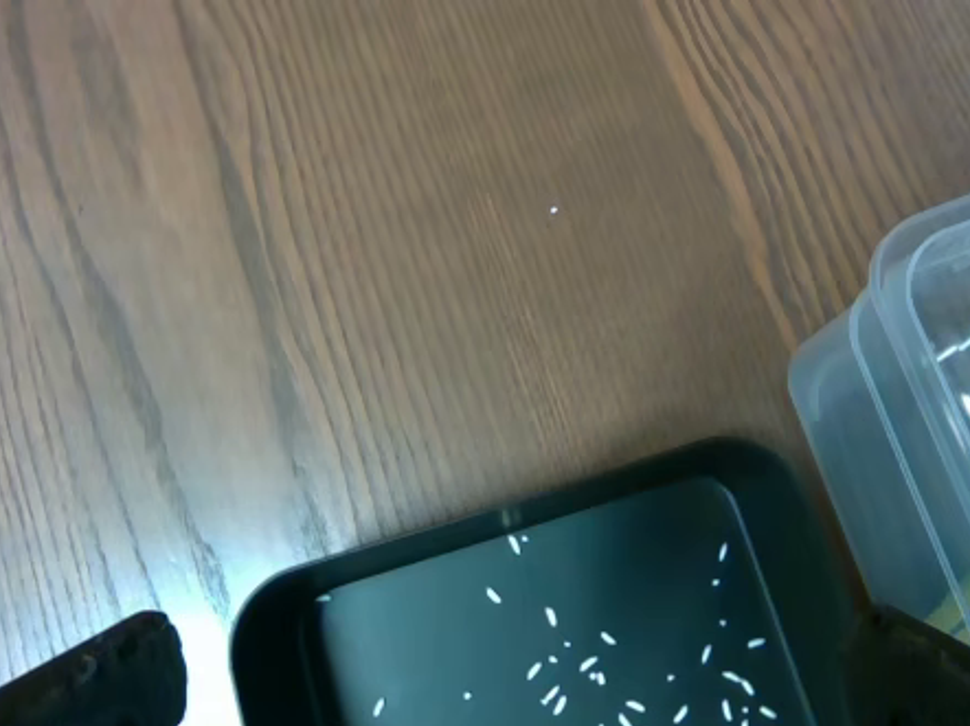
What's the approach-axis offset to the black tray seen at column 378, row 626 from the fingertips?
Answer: I'd say 12.4 cm.
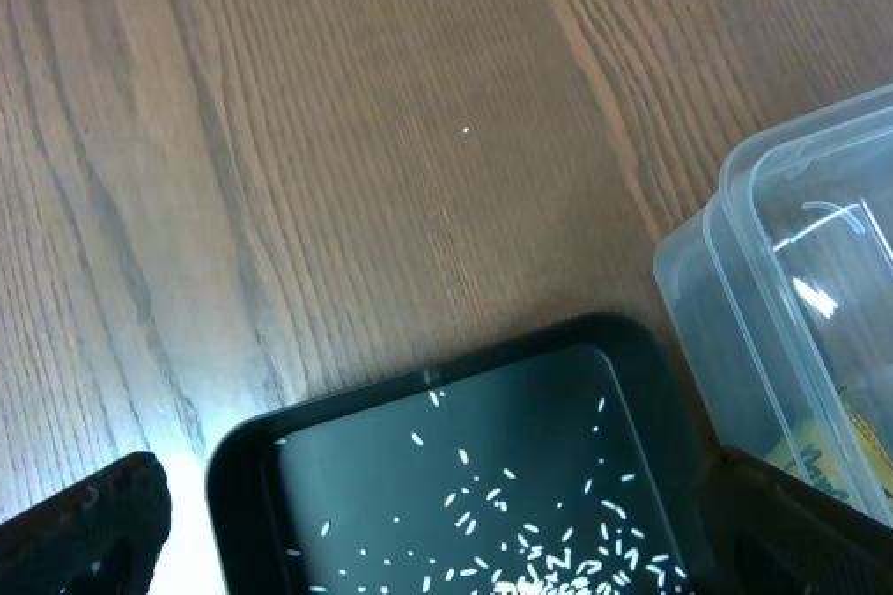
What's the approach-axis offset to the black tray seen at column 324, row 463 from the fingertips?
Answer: I'd say 12.4 cm.
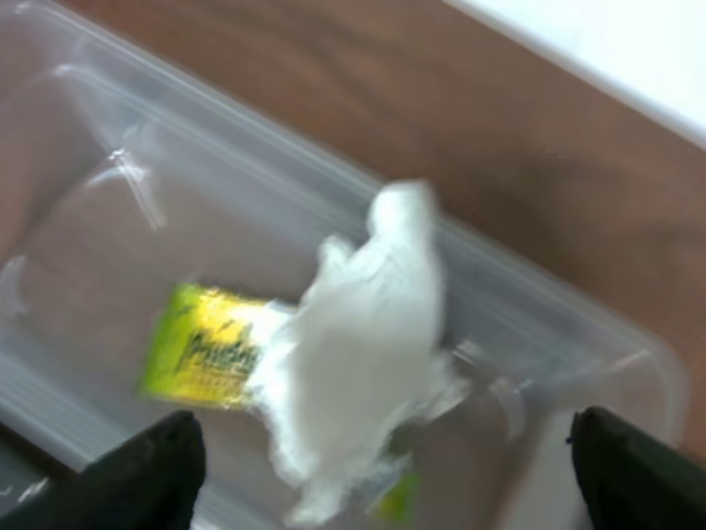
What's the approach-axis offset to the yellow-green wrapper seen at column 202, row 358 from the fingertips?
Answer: I'd say 13.3 cm.
